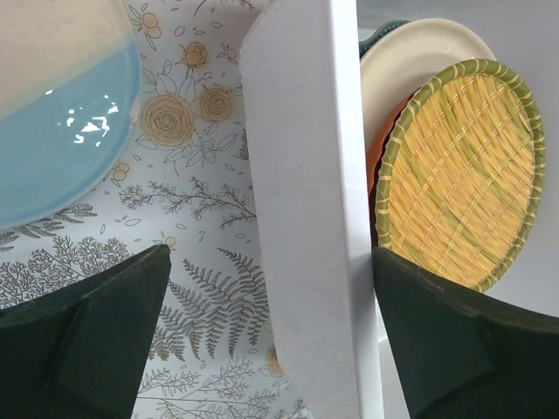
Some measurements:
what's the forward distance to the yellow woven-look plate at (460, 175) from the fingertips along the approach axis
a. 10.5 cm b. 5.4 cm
a
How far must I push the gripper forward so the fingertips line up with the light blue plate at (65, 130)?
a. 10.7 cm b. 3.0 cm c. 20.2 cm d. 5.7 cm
a
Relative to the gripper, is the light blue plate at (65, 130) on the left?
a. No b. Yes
b
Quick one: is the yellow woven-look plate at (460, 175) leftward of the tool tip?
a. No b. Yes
a
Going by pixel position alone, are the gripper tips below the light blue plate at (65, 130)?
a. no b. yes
b
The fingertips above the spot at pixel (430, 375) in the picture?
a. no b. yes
b
